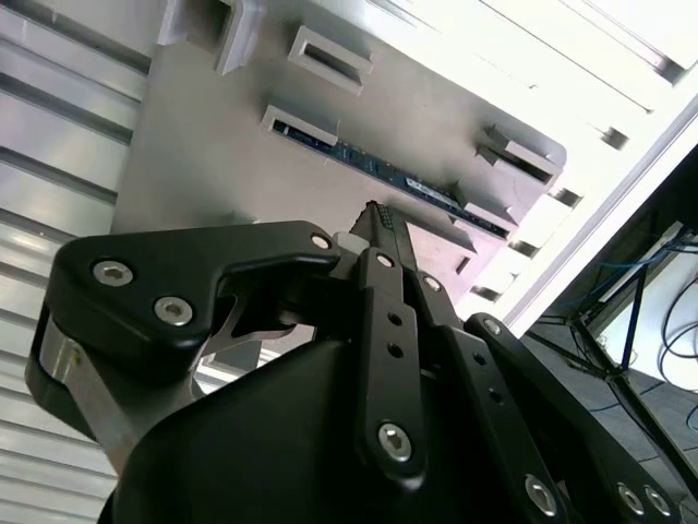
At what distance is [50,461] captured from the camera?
0.375 metres

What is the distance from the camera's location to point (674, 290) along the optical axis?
3.821ft

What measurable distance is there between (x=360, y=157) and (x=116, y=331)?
17.0 cm

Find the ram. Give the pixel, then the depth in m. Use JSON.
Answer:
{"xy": [392, 174], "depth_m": 0.225}

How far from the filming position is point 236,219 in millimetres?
252

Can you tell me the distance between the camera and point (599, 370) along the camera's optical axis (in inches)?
42.46

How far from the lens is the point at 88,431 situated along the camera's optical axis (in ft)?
0.272

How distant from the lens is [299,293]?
0.113 metres

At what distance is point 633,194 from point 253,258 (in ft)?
0.830

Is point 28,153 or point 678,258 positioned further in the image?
point 678,258

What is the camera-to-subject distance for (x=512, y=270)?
11.18 inches

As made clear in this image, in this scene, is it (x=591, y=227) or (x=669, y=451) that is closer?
(x=591, y=227)

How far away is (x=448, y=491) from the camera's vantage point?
6.9 centimetres

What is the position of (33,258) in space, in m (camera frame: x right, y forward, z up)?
(-0.198, 0.269, 0.000)

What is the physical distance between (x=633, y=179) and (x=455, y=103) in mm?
122

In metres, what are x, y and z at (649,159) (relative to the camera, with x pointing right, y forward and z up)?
(0.174, 0.247, 0.057)

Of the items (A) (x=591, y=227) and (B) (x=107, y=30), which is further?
(A) (x=591, y=227)
